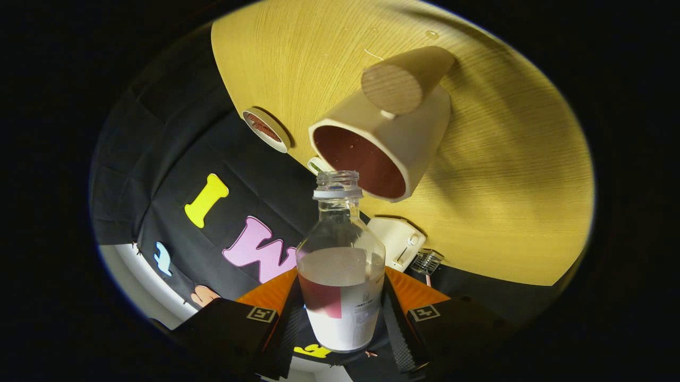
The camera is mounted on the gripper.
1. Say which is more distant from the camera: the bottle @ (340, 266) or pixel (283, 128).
Pixel (283, 128)
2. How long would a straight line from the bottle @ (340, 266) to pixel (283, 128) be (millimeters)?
498 millimeters
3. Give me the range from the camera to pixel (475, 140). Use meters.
0.156 meters
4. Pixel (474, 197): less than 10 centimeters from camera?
No
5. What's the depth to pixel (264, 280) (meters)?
0.658 meters
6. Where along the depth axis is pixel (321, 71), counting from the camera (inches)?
7.5 inches
